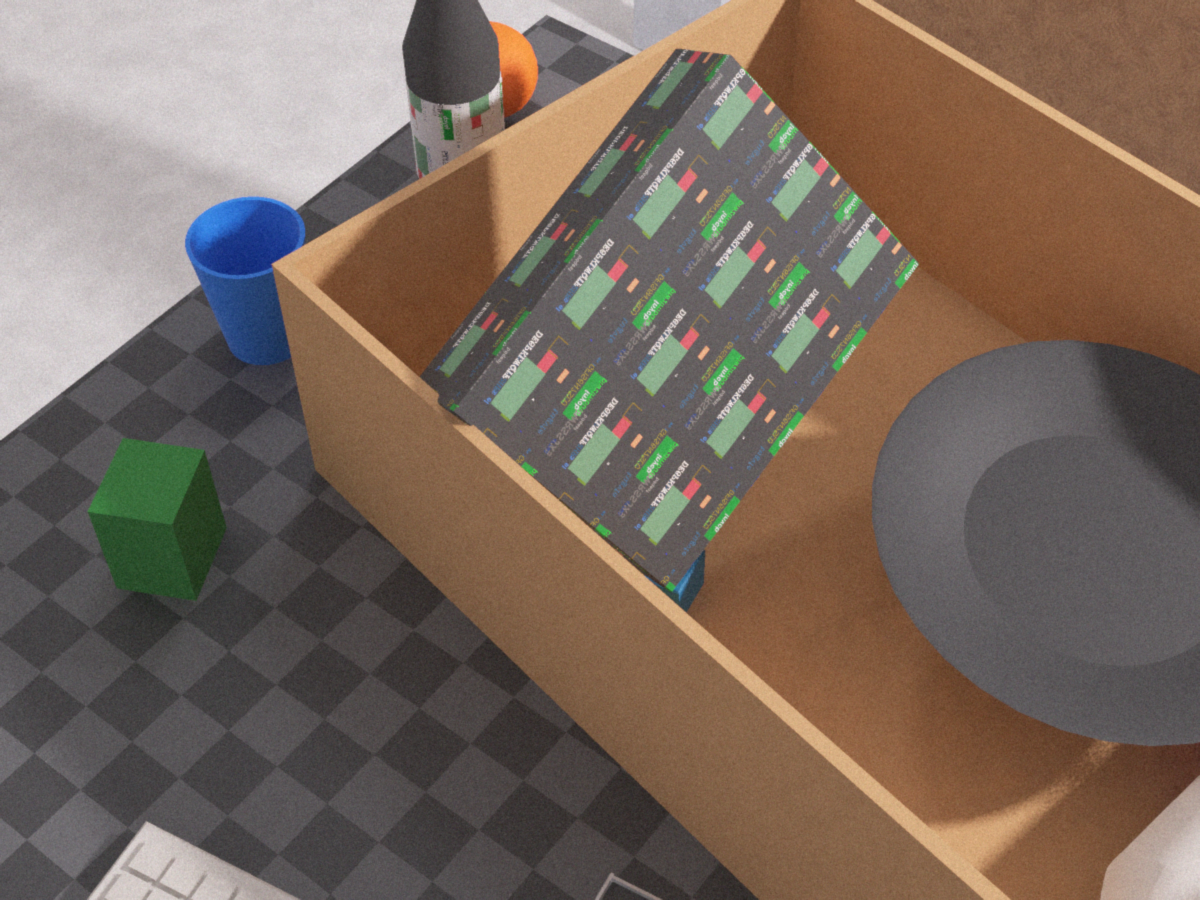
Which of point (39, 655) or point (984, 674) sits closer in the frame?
point (984, 674)

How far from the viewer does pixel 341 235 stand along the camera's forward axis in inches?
36.93

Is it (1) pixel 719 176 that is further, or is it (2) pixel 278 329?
(2) pixel 278 329

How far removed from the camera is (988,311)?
1.125 meters

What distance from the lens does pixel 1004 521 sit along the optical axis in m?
0.928

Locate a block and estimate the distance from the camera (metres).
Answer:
(158, 518), 0.943 metres

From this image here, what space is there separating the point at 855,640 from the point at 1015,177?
0.294 m

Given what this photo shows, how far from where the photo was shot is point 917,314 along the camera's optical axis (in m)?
1.128

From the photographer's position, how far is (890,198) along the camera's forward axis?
114.0 cm

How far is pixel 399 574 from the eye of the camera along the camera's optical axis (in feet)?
3.296

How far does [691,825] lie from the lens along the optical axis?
89.2 cm

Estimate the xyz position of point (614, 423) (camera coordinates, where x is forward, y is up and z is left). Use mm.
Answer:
(889, 13, -7)

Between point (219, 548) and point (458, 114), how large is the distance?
0.307 metres

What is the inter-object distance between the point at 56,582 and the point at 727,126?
0.459 m

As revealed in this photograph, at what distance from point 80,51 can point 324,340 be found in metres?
1.835

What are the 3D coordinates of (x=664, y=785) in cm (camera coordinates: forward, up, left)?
(89.1, -16.9, -3.3)

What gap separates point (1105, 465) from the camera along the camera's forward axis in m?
0.952

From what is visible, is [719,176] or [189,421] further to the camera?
[189,421]
